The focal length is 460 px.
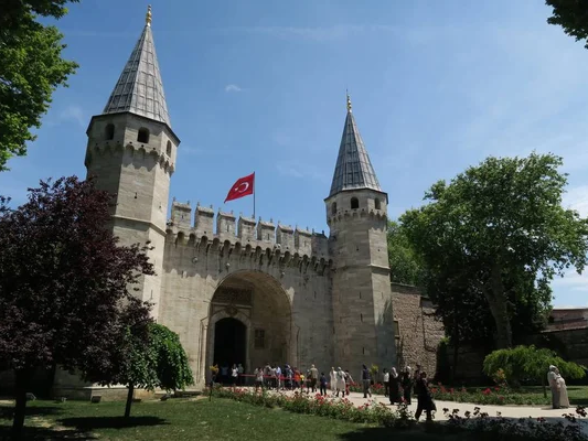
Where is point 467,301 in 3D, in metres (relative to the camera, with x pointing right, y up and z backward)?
(11.06, -5.18, -29.31)

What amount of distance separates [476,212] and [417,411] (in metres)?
16.1

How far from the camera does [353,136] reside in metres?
30.0

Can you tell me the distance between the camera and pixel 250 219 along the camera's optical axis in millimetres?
24903

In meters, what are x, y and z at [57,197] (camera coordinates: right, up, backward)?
(-5.29, 0.51, -10.21)

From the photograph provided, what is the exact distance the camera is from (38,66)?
1372 centimetres

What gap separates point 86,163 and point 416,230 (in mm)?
18389

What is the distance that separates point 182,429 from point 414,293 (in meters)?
22.4

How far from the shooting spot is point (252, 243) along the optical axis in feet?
79.9

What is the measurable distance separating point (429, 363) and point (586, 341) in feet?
29.1

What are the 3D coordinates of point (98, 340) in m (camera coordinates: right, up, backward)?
(-4.04, -2.48, -9.44)

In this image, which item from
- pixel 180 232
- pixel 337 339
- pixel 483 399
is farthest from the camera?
pixel 337 339

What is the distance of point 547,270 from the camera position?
25.1 m

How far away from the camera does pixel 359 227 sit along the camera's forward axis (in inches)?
1056

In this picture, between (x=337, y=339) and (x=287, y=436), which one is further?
(x=337, y=339)

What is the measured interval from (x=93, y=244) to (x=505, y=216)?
21777 millimetres

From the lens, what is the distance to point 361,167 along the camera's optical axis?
93.5 feet

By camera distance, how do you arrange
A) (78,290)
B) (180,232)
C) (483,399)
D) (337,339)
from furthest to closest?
(337,339) > (180,232) > (483,399) > (78,290)

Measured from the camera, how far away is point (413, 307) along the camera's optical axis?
98.3 feet

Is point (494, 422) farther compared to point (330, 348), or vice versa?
point (330, 348)

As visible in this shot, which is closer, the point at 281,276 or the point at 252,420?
the point at 252,420

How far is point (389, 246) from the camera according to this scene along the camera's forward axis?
46333 millimetres

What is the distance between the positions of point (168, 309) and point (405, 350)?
15.1 meters
